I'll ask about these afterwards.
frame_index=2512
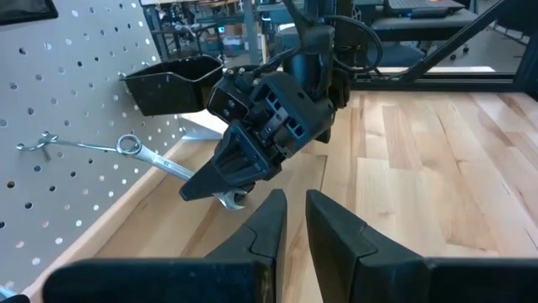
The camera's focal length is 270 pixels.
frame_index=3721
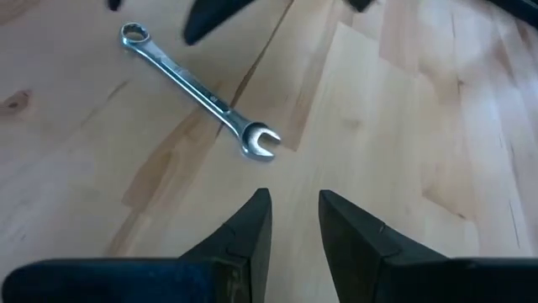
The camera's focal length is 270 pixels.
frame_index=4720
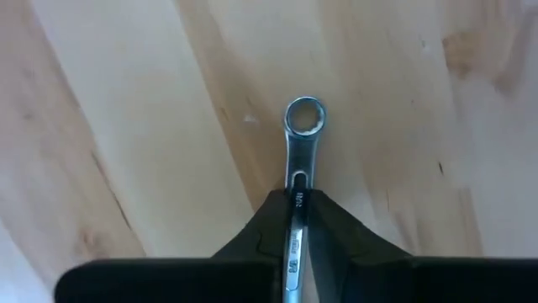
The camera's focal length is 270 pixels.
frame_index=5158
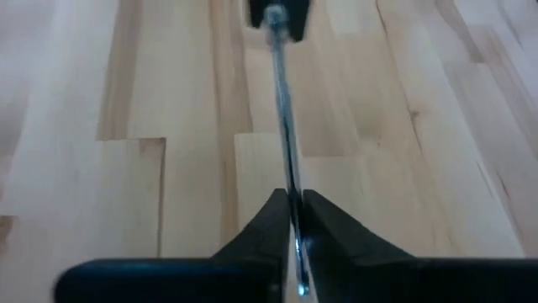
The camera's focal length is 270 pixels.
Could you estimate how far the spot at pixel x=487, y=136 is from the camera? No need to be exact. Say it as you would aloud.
Two hundred two millimetres
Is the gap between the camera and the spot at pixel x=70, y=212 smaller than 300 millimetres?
Yes
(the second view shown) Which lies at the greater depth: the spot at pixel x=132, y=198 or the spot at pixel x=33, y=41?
The spot at pixel x=33, y=41
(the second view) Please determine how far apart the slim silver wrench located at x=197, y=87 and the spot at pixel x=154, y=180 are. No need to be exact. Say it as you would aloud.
Fifty-nine millimetres
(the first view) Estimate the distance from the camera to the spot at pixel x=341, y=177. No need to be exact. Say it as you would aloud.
Three hundred seventy millimetres
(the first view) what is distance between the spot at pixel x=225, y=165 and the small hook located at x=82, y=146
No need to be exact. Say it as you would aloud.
One hundred forty millimetres
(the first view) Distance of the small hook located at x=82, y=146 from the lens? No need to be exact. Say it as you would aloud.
Two hundred fifty-eight millimetres
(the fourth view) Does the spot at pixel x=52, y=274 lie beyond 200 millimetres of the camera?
No
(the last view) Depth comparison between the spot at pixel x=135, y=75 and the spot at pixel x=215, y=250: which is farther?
The spot at pixel x=135, y=75
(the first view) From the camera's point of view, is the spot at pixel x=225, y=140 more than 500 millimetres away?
No
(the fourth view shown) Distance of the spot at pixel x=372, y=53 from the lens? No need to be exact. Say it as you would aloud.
Two hundred twenty-four millimetres
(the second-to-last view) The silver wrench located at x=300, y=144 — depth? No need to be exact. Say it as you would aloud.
Eighty-one millimetres
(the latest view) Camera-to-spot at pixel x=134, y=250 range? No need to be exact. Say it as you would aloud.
One hundred forty-seven millimetres
